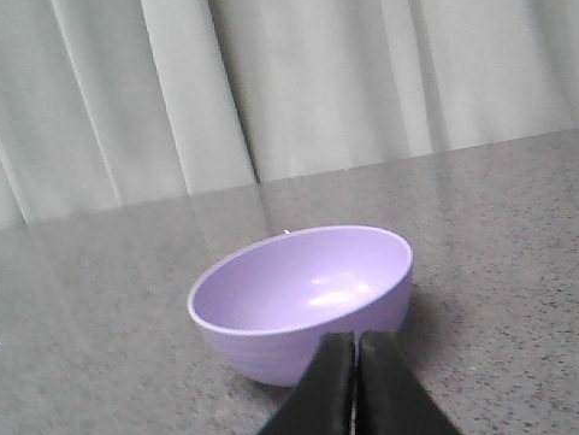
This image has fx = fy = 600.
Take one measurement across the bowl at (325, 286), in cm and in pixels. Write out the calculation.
True span ~ 12.6 cm
Edges: (213, 345), (408, 243)
Span in the image = sqrt((408 - 213)**2 + (345 - 243)**2) = 220 px
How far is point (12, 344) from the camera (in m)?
0.470
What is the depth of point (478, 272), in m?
0.432
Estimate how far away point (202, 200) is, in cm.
75.8
